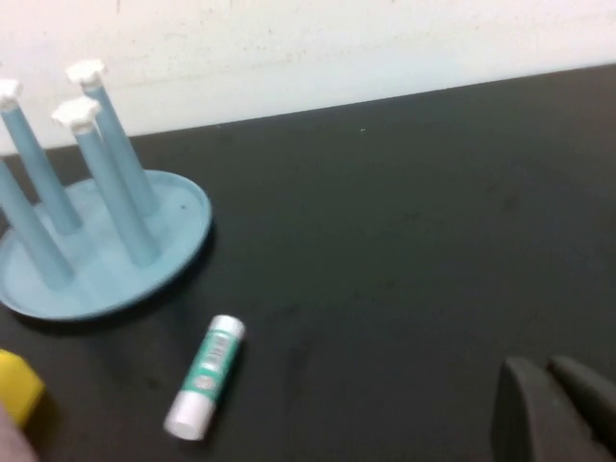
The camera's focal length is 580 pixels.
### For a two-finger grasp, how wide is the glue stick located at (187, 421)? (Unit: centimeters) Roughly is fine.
2 cm

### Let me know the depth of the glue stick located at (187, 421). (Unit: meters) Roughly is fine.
0.31 m

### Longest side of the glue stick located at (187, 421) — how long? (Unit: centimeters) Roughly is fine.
8 cm

